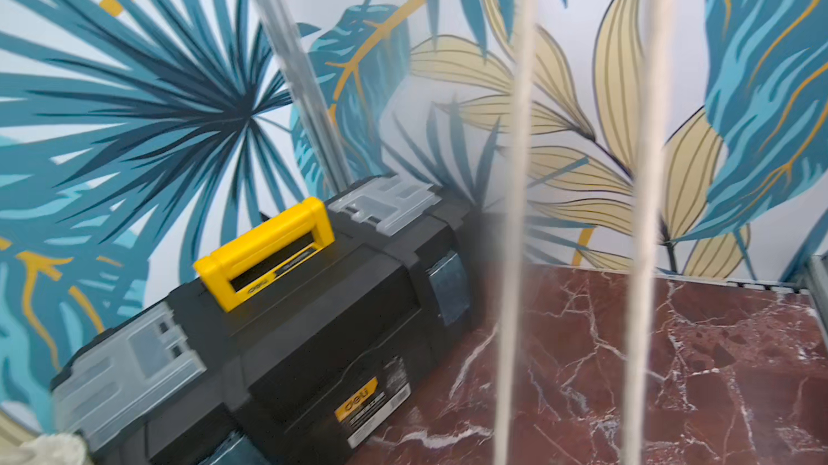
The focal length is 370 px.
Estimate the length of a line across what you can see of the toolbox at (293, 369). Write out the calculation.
Real size ≈ 23.3 cm
Opposite edges: (208, 256), (353, 449)
Size in the image = sqrt((353 - 208)^2 + (449 - 256)^2) = 241 px
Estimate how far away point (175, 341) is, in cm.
32.5
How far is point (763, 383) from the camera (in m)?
0.393
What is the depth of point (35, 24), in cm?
35.5
